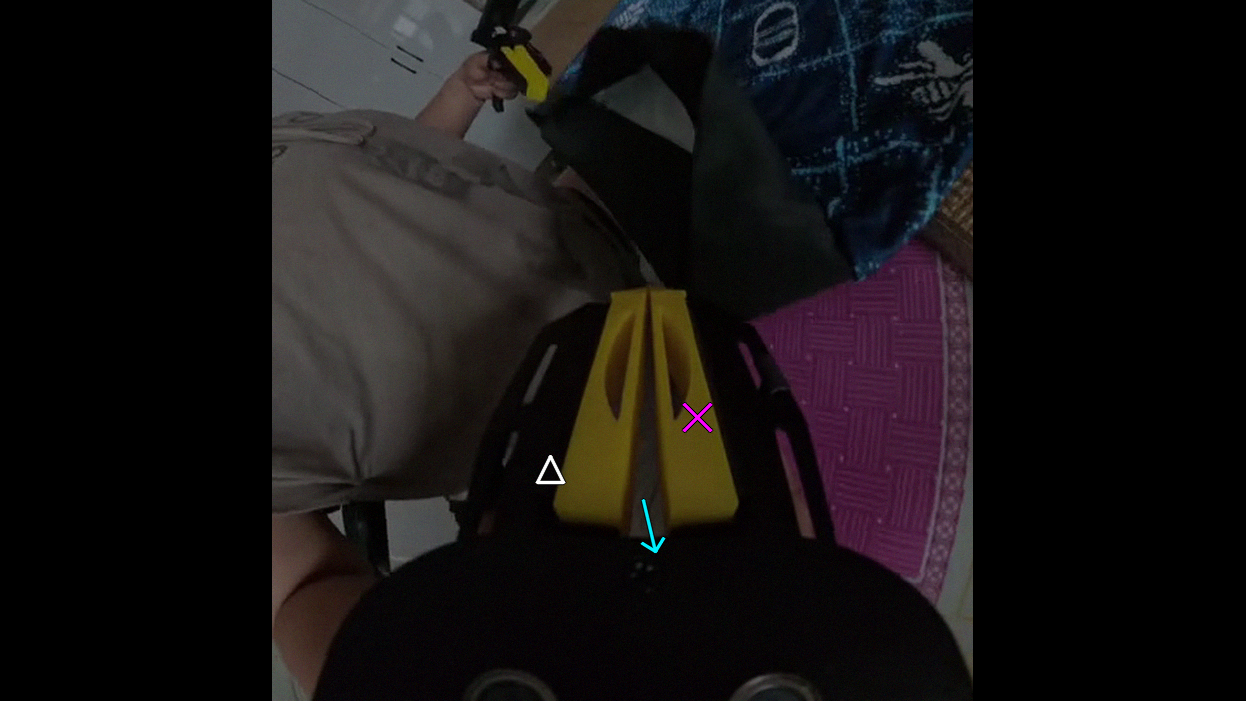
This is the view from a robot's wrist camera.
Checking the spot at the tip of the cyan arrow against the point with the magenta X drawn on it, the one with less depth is the spot at the tip of the cyan arrow.
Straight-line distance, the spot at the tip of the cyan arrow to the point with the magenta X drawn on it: 0.033 metres.
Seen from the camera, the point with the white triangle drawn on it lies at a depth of 0.072 metres.
